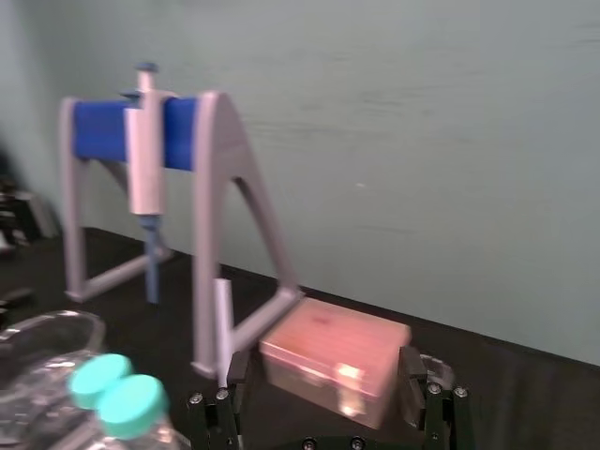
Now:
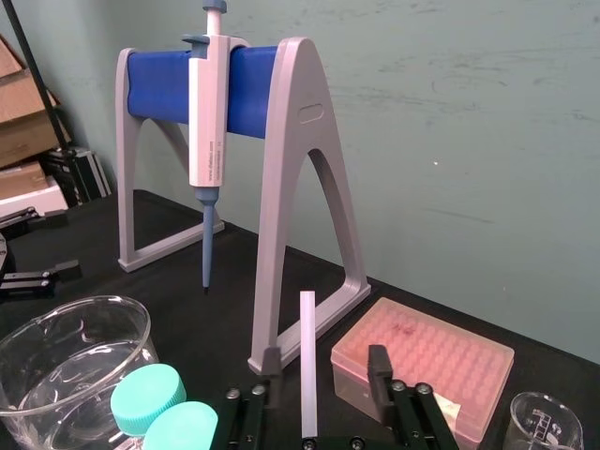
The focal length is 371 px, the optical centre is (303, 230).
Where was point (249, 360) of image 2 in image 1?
[193, 363]
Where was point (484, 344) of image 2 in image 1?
[385, 324]
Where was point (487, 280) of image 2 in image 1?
[415, 283]
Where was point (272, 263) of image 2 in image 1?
[207, 274]
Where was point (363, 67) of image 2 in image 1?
[289, 105]
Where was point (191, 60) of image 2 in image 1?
[128, 110]
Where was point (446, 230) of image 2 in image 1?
[375, 242]
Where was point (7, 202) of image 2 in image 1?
out of view
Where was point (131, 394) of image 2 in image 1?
[88, 378]
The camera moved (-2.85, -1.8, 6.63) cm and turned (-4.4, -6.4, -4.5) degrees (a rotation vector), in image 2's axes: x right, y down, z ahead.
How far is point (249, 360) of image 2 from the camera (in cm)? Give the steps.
In image 1: (193, 363)
Lens distortion: small
Without the rotation = (193, 363) rotated by (4.4, 6.4, 4.5) degrees = (230, 322)
Disparity in y = 322 − 360 = -38 px
Pixels from centre = 322 − 230 = 92 px
Depth = (focal length × move down − pixels from centre × move ahead) / disparity = (371 × (-1.8) − 92 × 6.63) / (-38) = (-667.8 − 609.96) / (-38) = -1277.76 / (-38) = 33.6 cm
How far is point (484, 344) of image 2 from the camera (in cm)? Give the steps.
In image 1: (385, 324)
Lens distortion: small
Without the rotation = (385, 324) rotated by (4.4, 6.4, 4.5) degrees = (421, 304)
Disparity in x = 421 − 484 = -63 px
Pixels from centre = 421 − 303 = 118 px
Depth = (focal length × move right − pixels from centre × move ahead) / disparity = (371 × (-2.85) − 118 × 6.63) / (-63) = (-1057.35 − 782.34) / (-63) = -1839.69 / (-63) = 29.2 cm
